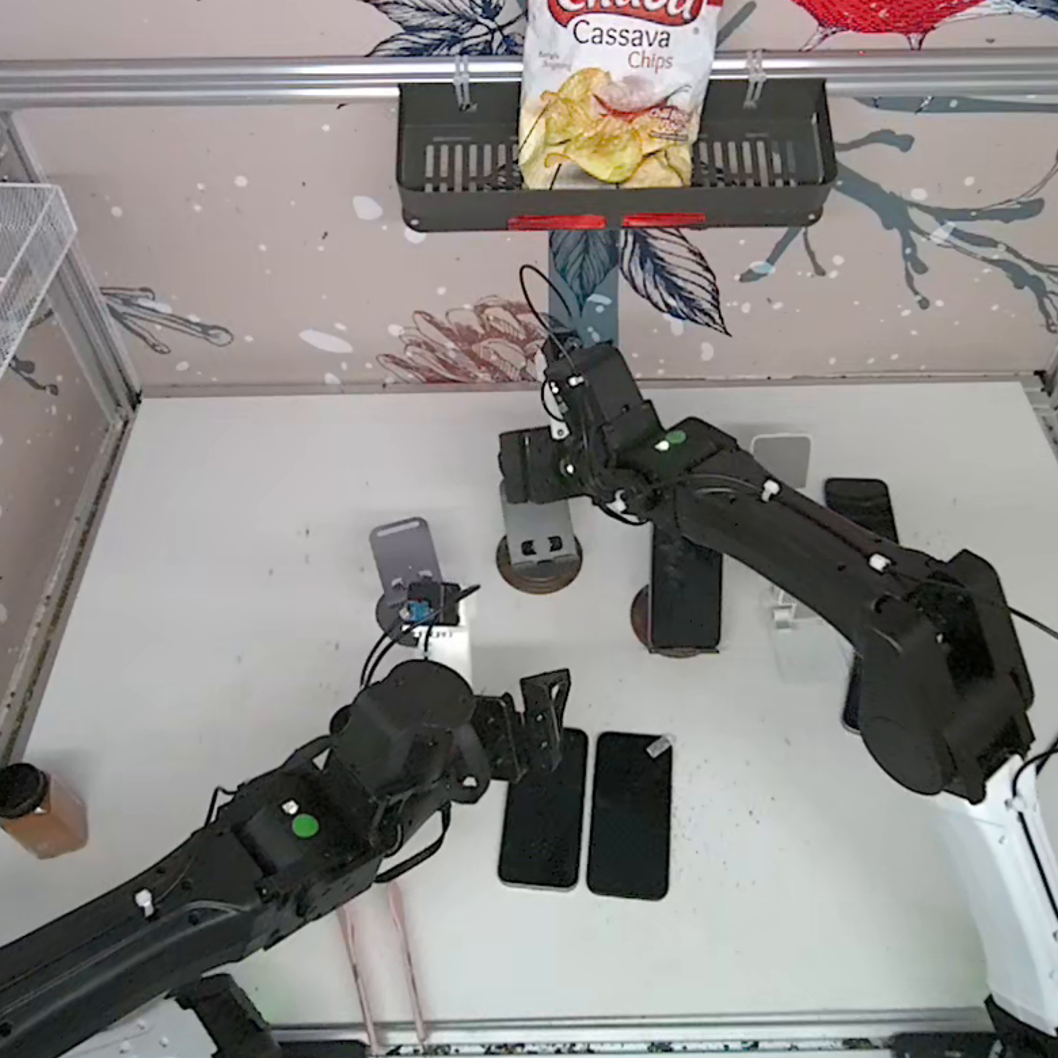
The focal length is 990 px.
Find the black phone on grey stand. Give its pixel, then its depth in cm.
(630, 836), 87.7 cm
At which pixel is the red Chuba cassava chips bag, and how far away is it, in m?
(612, 90), 0.874 m
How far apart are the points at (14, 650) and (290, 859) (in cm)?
64.2
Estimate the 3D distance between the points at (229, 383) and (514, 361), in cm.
37.0
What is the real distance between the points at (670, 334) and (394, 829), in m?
0.778
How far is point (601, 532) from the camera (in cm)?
108.7
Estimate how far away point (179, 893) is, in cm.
51.6
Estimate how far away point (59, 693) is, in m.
0.977
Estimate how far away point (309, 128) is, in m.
1.023
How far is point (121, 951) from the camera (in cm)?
48.5
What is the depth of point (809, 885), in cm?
85.4
